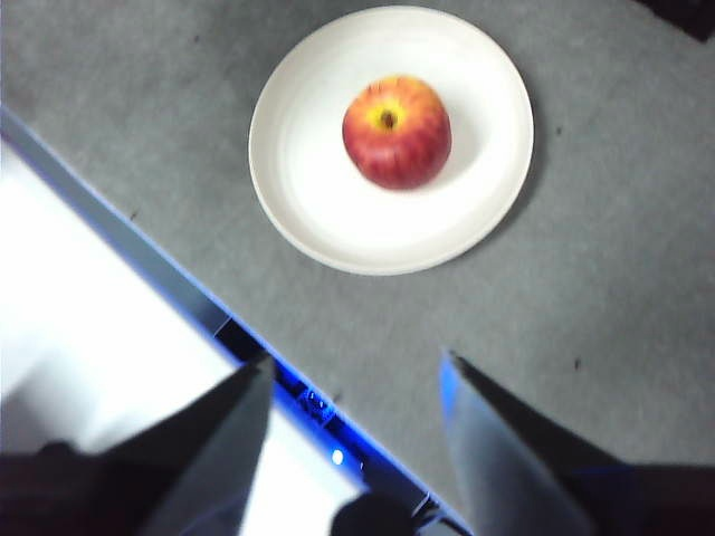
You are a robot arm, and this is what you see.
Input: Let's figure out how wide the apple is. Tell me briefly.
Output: Around 66 mm, I'd say.
